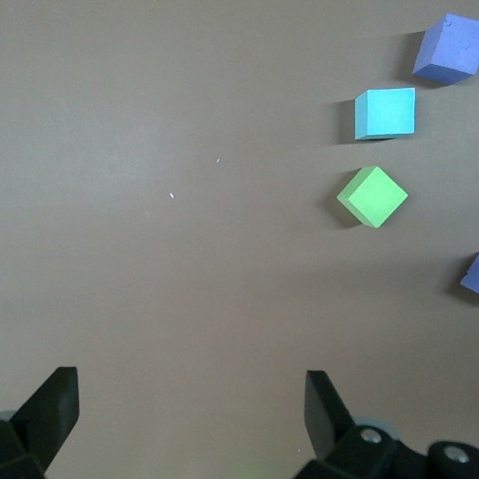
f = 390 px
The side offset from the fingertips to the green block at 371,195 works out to 0.221m right.
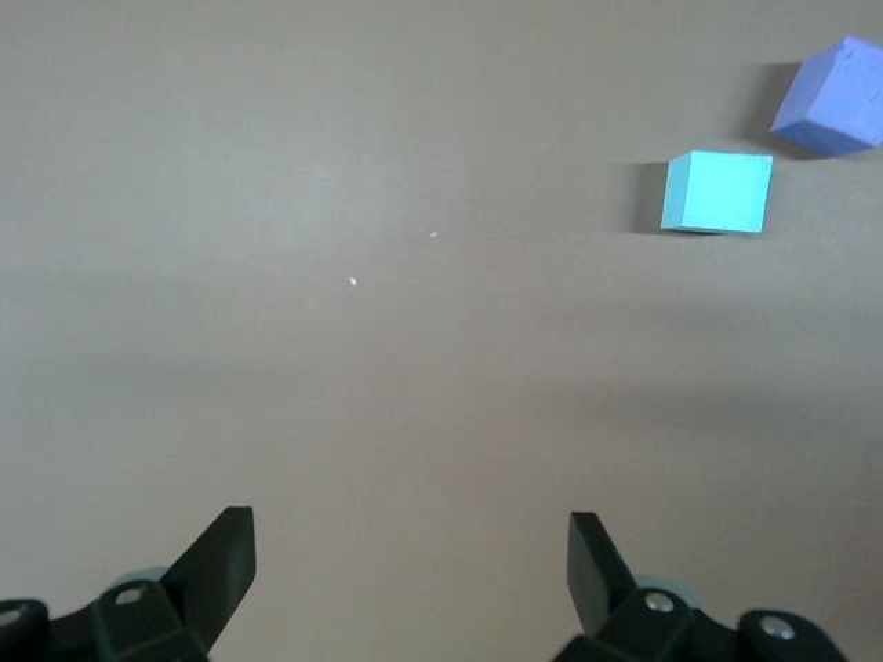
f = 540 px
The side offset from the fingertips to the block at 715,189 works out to 0.222m right.
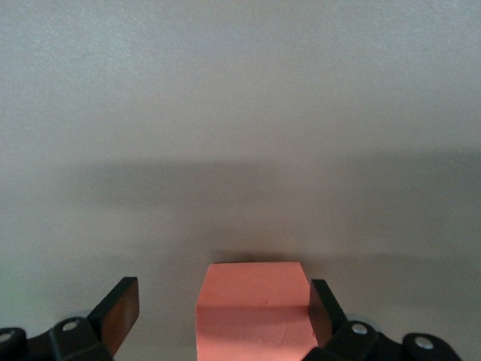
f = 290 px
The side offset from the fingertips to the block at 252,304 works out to 0.015m right.
